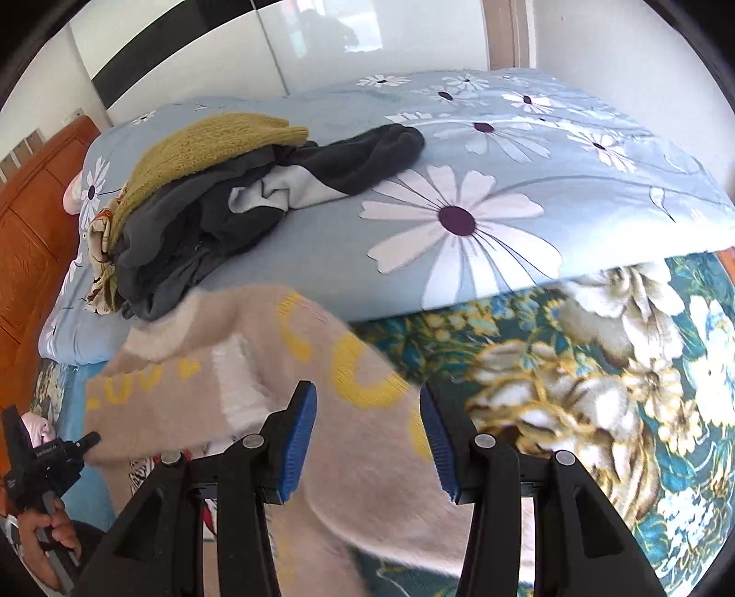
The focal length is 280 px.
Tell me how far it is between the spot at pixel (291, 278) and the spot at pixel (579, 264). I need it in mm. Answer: 302
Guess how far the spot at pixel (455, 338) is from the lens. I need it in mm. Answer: 247
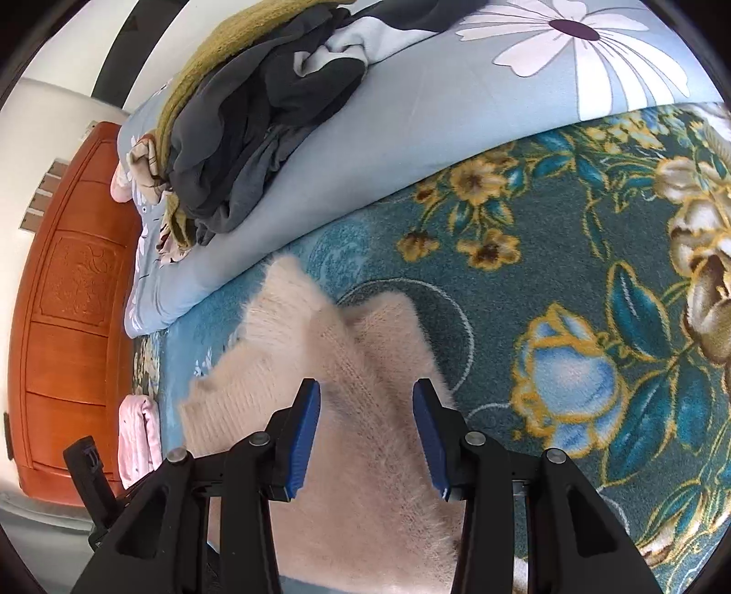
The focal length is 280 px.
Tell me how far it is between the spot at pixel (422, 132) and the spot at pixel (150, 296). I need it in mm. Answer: 612
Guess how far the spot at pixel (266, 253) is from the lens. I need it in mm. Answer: 298
